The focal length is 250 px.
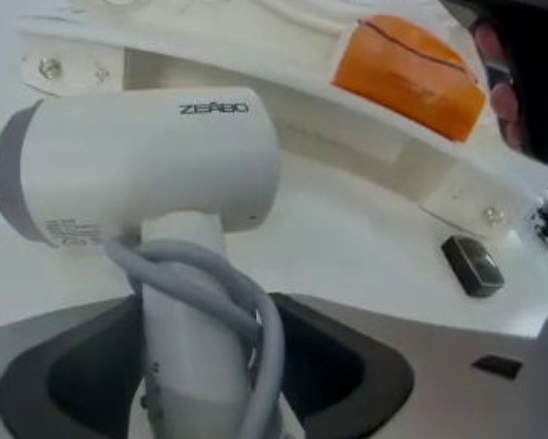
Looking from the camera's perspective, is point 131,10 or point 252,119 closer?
point 252,119

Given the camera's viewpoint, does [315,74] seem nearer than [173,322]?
No

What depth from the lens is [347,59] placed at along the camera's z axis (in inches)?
8.20

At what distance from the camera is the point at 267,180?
9.7 cm

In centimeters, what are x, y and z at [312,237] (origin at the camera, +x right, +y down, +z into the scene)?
(3.4, 1.6, 23.4)

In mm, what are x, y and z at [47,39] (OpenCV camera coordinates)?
(-239, -193, 157)

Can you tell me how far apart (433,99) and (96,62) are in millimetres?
348

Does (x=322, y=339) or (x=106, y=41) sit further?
(x=106, y=41)

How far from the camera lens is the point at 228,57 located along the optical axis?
0.201 metres

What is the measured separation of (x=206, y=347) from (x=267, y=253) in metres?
0.132

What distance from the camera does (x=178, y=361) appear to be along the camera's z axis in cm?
7.4

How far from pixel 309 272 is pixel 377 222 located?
11.1 centimetres

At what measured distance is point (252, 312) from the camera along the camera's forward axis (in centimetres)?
8.8

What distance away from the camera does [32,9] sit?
7.81 inches

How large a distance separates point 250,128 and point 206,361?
0.262 ft

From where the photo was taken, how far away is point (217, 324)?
0.259ft

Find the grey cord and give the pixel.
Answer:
[247,327]

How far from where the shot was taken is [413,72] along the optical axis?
21.1 cm
